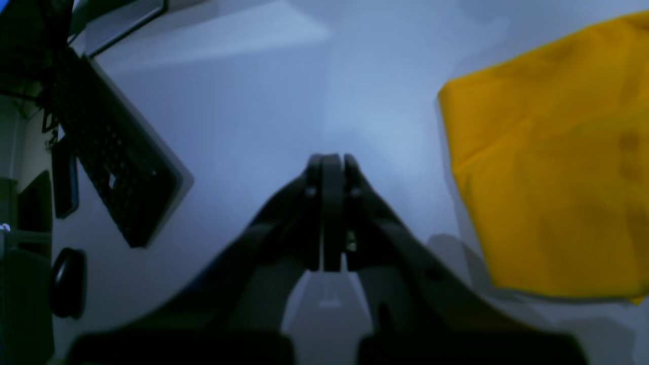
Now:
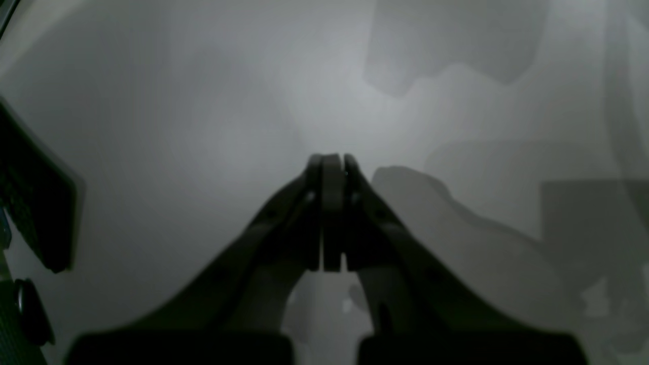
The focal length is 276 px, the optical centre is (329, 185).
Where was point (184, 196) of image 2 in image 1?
hidden
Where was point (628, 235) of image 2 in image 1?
[632, 299]
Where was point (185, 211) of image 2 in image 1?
hidden
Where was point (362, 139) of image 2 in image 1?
[446, 197]
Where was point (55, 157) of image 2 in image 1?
[167, 154]
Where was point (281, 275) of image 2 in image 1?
on the gripper
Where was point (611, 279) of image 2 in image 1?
[619, 329]
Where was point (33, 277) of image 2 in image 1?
[88, 248]
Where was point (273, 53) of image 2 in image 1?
[389, 125]
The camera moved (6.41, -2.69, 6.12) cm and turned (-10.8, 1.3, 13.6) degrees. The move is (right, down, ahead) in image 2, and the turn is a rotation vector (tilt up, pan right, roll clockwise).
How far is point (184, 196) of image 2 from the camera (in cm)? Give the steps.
Match in image 1: hidden, so can't triangulate
Depth ≈ 22.7 cm
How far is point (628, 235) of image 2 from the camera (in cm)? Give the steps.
Match in image 1: (632, 299)
Lens distortion: too large to triangulate
Depth ≈ 10.8 cm
